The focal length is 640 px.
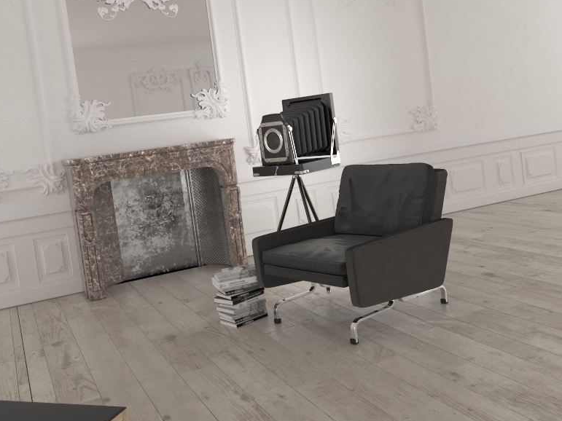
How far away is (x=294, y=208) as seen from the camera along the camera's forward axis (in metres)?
6.88

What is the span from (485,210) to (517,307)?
3625mm

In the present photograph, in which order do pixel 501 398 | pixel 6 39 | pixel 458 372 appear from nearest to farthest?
1. pixel 501 398
2. pixel 458 372
3. pixel 6 39

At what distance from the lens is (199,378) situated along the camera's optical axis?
3.64m

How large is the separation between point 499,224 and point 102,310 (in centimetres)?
402

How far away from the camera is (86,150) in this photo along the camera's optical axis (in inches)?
235

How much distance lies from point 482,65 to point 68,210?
5116mm

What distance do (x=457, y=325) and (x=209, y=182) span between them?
3.16m

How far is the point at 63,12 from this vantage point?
226 inches

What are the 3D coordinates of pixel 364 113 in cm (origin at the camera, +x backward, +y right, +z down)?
(-714, 93, -109)

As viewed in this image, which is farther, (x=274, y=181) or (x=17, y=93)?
(x=274, y=181)

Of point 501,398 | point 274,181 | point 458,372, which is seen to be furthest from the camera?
point 274,181

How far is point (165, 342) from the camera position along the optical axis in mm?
4317

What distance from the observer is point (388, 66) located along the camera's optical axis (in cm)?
723

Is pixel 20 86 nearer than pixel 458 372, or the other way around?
pixel 458 372

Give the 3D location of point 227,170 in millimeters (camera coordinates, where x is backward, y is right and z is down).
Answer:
(-6046, -500, -375)

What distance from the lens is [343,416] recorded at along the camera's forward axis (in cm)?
298

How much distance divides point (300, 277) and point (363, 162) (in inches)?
131

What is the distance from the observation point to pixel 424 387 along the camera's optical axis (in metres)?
3.17

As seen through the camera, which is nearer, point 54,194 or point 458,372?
point 458,372

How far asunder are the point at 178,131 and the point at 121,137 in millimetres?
556

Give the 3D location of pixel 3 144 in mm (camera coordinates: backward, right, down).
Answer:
(-5668, -2452, -584)

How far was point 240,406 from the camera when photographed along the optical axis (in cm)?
323
